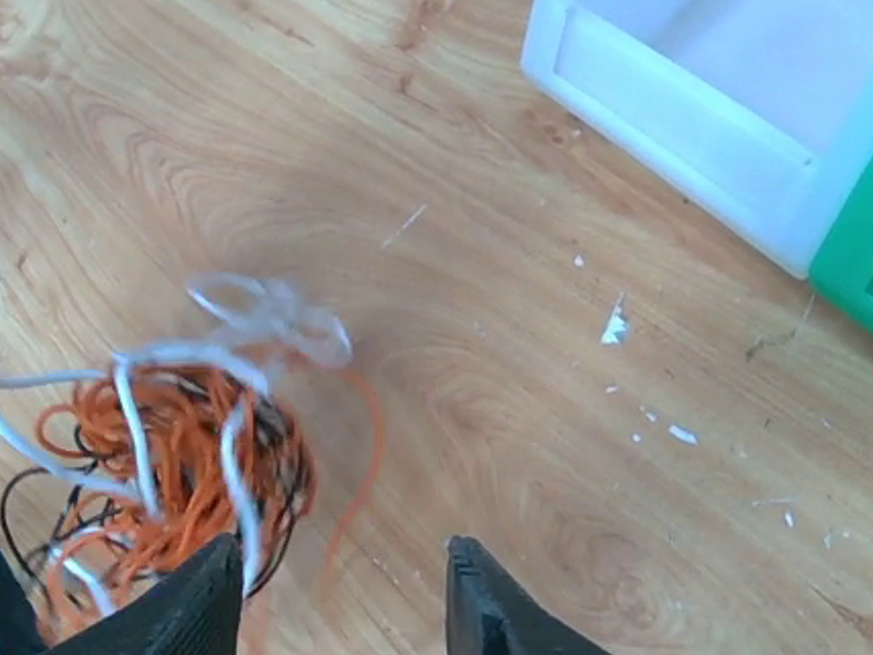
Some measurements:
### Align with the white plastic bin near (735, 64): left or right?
right

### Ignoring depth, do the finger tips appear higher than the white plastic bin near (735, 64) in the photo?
no

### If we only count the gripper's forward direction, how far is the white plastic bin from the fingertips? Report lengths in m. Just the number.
0.199

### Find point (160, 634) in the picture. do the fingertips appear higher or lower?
higher

